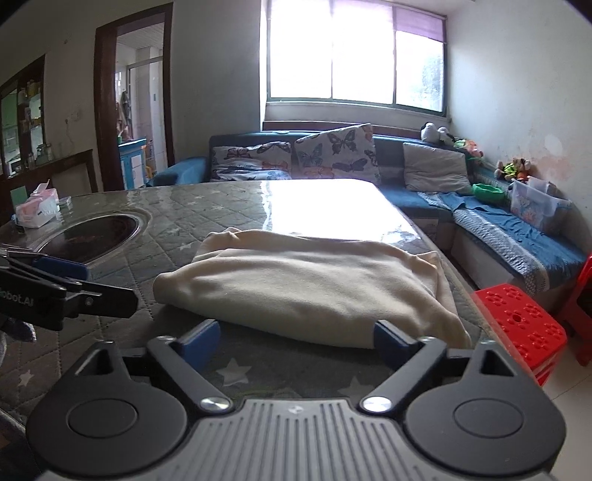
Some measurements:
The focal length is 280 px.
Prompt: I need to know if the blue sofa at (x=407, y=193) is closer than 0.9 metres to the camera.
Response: no

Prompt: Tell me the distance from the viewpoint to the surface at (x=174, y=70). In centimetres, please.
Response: 187 centimetres

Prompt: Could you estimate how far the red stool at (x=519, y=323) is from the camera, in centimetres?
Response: 46 centimetres

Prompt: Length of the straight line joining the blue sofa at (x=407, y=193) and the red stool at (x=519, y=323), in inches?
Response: 60 inches

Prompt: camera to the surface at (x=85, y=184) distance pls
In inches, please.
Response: 85 inches

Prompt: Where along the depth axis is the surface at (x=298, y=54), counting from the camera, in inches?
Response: 98 inches

